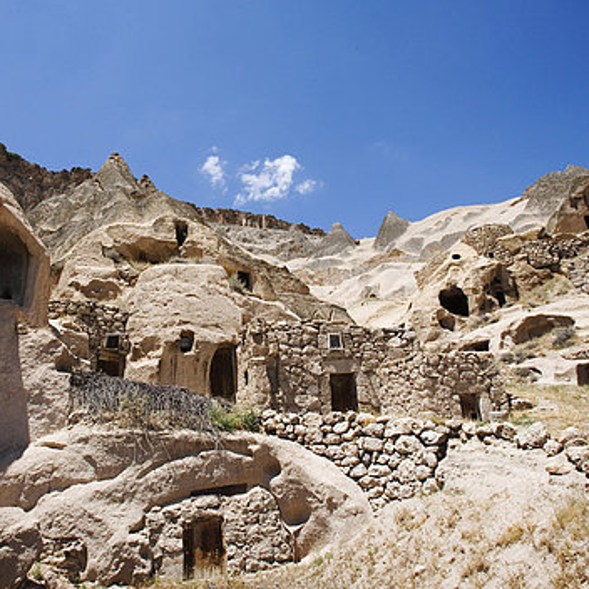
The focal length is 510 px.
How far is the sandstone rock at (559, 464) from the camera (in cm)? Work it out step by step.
Edges: (544, 467), (574, 467)
Real size ≈ 39.5 cm
Size in pixels = 574 - 544 = 30 px
Depth = focal length · real size / size in pixels = 510 · 39.5 / 30 = 671.5 cm
